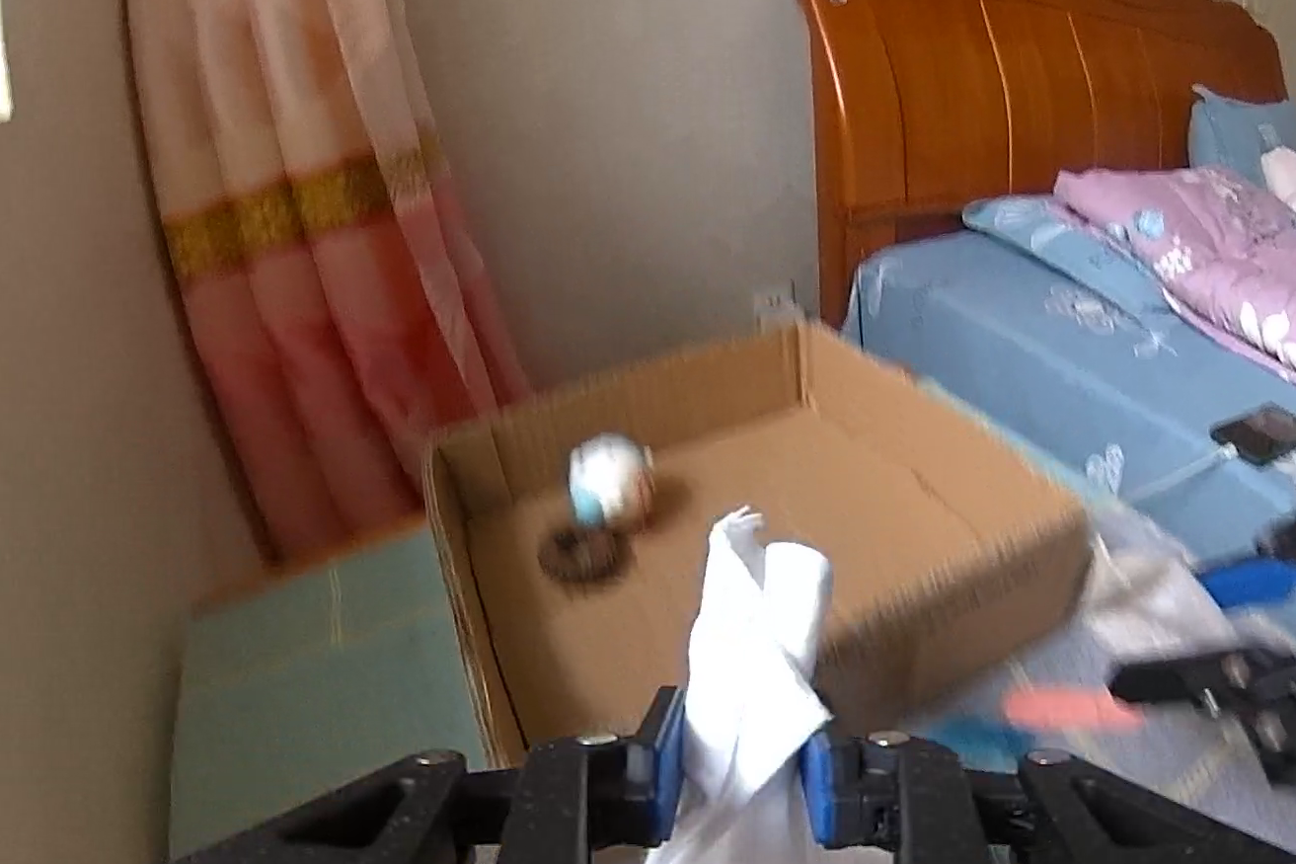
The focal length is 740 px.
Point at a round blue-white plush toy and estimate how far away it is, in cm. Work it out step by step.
Location: (607, 476)
Edge pixels: (569, 482), (653, 482)
Size in the image = 653 - 569 = 84 px
True size ~ 4.5 cm
Depth = focal length * true size / size in the image = 740 * 4.5 / 84 = 39.6 cm
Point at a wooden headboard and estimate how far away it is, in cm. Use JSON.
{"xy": [980, 61], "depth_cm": 105.8}
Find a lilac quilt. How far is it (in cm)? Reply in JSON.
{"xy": [1233, 253], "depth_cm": 87.1}
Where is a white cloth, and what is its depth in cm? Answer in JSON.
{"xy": [739, 845], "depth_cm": 12.0}
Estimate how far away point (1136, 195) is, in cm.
91.9
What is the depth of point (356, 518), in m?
0.70
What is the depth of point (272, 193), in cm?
52.5
